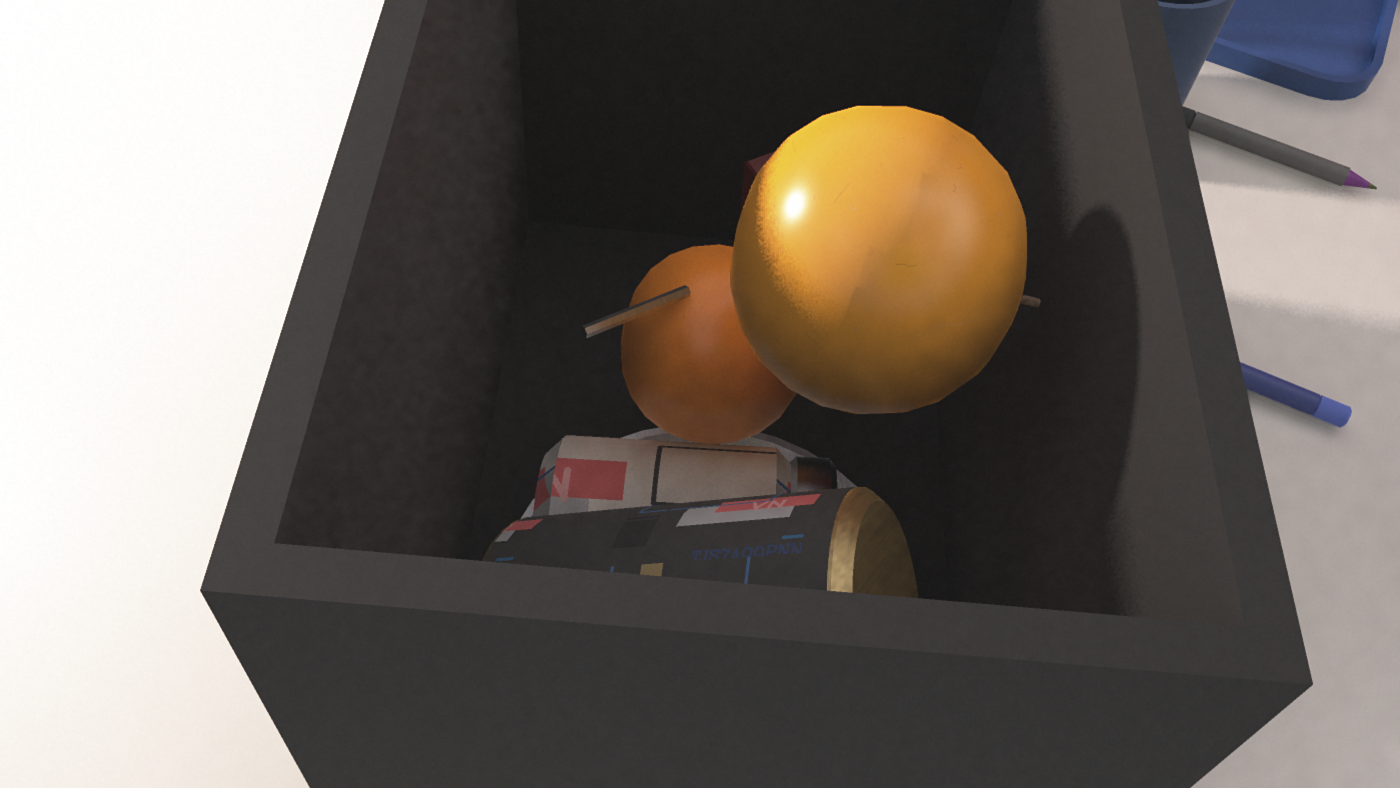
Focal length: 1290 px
Give an estimate of the distance between the pen located at <1273, 150> and the spot at pixel <455, 236>. A rough figure will do. Tell me briefly.
About 43 centimetres apart.
I need to know if the pen located at <1273, 150> is closer than 79 centimetres to the camera. (Y/N)
Y
For this image, determine the depth of the spot at pixel <1013, 409>. A rough figure will do. Tell me briefly.
Maybe 41 centimetres.
The spot at pixel <639, 421> or the spot at pixel <804, 787>: which one is farther away from the camera? Tell me briefly.
Looks like the spot at pixel <639, 421>.
